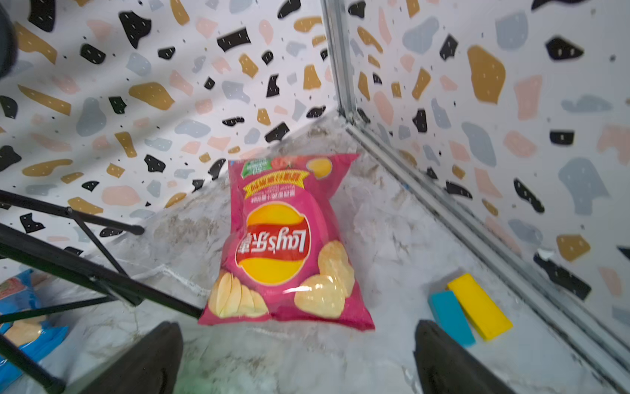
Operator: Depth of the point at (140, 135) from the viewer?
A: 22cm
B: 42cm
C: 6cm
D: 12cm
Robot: B
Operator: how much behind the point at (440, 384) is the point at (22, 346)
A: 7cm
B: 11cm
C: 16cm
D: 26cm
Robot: D
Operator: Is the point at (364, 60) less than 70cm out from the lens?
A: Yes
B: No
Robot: A
